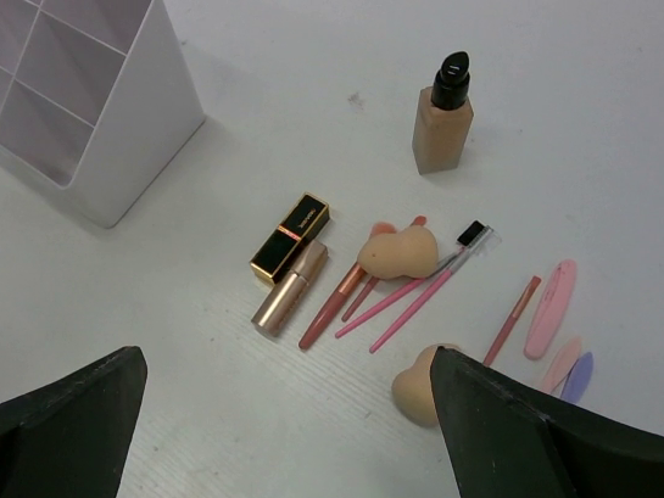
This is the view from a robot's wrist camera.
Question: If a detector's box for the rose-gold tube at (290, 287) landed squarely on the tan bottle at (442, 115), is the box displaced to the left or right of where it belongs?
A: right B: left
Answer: A

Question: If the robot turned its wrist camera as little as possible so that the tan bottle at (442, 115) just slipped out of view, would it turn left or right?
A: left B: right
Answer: A

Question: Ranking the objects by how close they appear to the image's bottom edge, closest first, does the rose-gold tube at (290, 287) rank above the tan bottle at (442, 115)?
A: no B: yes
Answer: B

